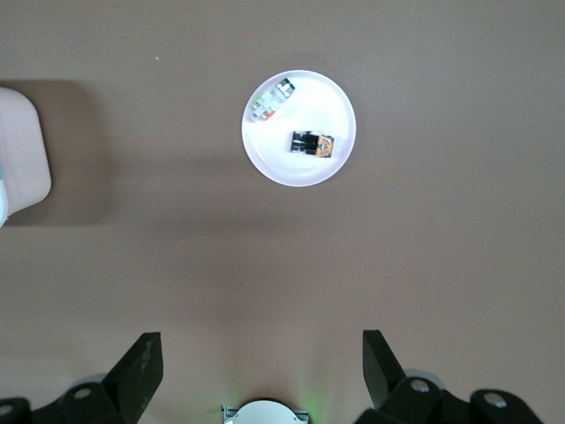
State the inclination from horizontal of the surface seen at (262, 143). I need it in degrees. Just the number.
20
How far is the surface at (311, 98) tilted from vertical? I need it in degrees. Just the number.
80
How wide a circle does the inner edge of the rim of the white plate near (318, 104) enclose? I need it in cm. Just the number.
17.2
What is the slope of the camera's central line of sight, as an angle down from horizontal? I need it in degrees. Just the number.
74
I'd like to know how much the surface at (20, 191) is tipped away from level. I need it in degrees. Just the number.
79
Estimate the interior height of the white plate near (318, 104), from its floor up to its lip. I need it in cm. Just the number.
1.4
